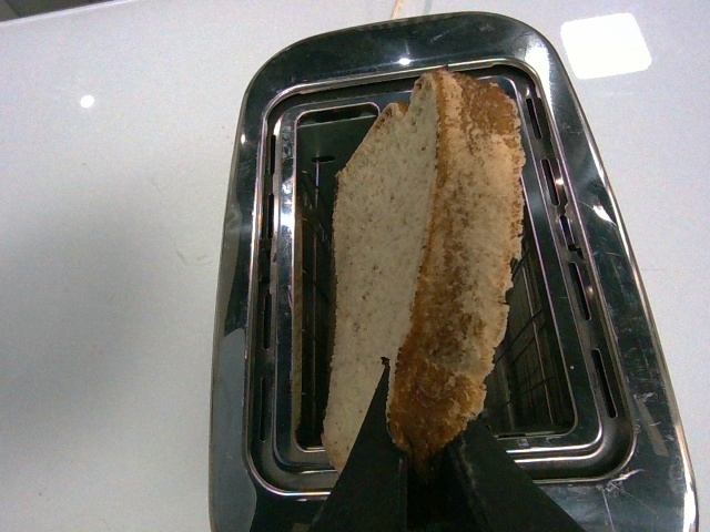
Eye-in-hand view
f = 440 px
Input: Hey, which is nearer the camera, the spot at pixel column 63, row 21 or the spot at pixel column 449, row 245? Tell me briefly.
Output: The spot at pixel column 449, row 245, I think.
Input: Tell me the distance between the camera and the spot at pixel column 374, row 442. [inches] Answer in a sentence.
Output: The spot at pixel column 374, row 442 sits about 2.8 inches away.
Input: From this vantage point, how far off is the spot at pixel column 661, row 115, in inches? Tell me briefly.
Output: Maybe 15.4 inches.
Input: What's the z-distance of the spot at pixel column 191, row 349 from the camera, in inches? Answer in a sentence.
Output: It's roughly 14.6 inches from the lens.
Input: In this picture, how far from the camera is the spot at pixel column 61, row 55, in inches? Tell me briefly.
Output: Roughly 21.3 inches from the viewpoint.
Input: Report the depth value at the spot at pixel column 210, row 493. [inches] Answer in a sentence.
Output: The spot at pixel column 210, row 493 sits about 5.7 inches away.
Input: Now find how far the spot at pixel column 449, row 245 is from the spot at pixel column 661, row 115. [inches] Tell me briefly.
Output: Just about 17.0 inches.
